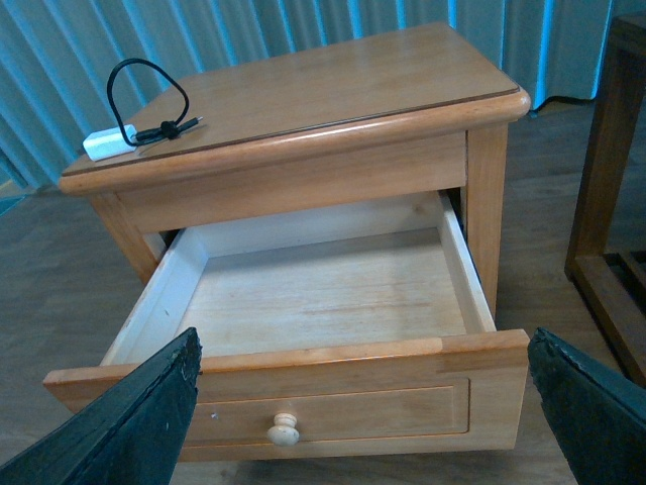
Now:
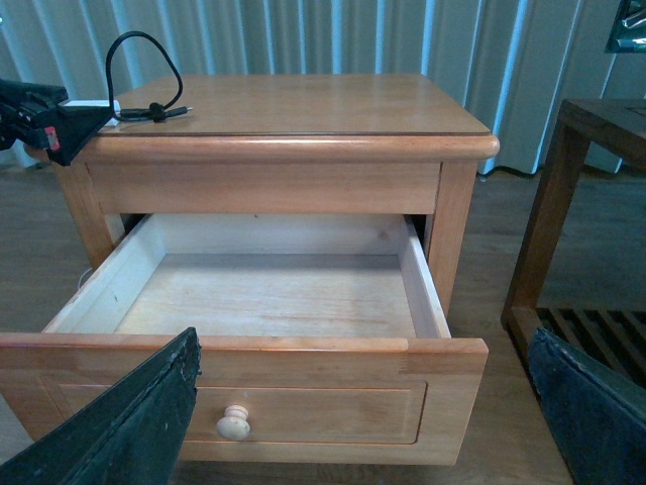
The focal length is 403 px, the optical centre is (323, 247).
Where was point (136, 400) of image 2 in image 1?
on the gripper
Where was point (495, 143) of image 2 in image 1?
[524, 100]
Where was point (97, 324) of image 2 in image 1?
[153, 341]
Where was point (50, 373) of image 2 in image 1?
hidden
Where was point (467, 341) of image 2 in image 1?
[507, 333]
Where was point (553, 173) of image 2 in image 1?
[608, 106]
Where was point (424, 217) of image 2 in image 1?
[458, 189]
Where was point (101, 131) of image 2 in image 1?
[121, 160]
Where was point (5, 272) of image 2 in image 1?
[82, 283]
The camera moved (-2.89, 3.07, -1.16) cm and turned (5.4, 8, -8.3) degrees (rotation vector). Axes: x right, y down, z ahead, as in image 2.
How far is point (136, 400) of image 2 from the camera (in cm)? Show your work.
In image 1: it moves with the camera, so can't triangulate
Estimated depth: about 7.2 cm
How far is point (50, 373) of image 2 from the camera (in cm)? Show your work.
In image 1: hidden, so can't triangulate
Estimated depth: about 30.1 cm
